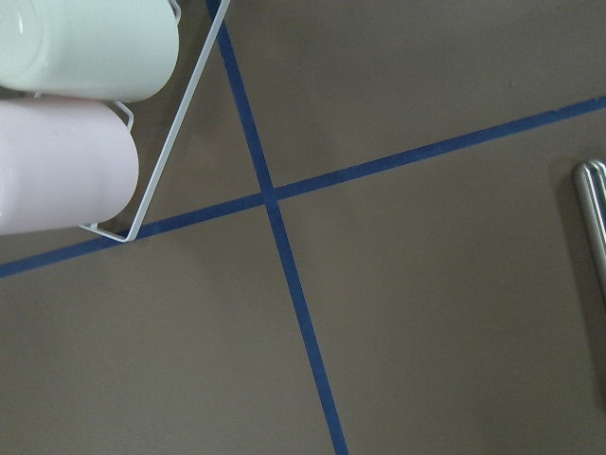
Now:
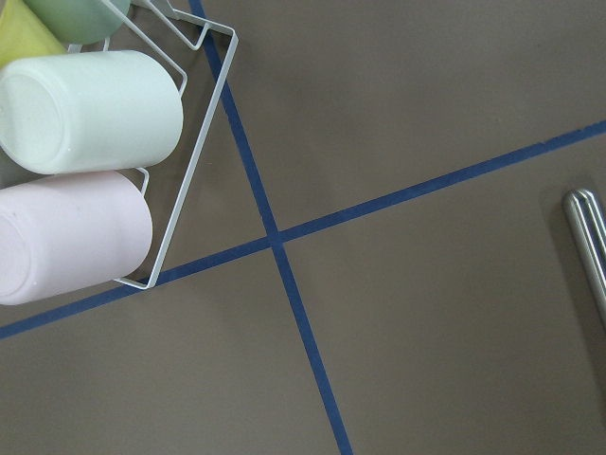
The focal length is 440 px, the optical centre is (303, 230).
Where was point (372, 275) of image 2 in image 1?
[371, 239]
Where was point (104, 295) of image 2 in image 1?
[78, 247]
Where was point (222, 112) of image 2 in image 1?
[218, 55]
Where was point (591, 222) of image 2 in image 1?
[601, 194]
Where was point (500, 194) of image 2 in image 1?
[509, 162]
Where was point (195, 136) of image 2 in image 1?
[187, 79]
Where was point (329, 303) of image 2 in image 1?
[323, 267]
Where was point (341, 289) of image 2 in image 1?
[337, 253]
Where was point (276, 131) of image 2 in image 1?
[276, 78]
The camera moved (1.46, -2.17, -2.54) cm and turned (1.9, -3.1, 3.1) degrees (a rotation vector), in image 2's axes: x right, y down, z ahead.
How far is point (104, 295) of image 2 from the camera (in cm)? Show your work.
In image 1: (78, 247)
Lens distortion: small
Without the rotation = (78, 247) rotated by (-1.9, 3.1, -3.1) degrees = (108, 272)
Shift in y = 272 - 295 = -23 px
Pixels from centre = 272 - 230 = 42 px
Depth = (focal length * move down - pixels from centre * move ahead) / shift = (440 * (-2.17) - 42 * (-2.54)) / (-23) = (-954.8 - (-106.68)) / (-23) = -848.12 / (-23) = 36.9 cm
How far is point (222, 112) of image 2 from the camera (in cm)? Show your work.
In image 1: (218, 55)
Lens distortion: small
Without the rotation = (218, 55) rotated by (-1.9, 3.1, -3.1) degrees = (235, 77)
Shift in y = 77 - 112 = -35 px
Pixels from centre = 77 - 230 = -153 px
Depth = (focal length * move down - pixels from centre * move ahead) / shift = (440 * (-2.17) - (-153) * (-2.54)) / (-35) = (-954.8 - 388.62) / (-35) = -1343.42 / (-35) = 38.4 cm
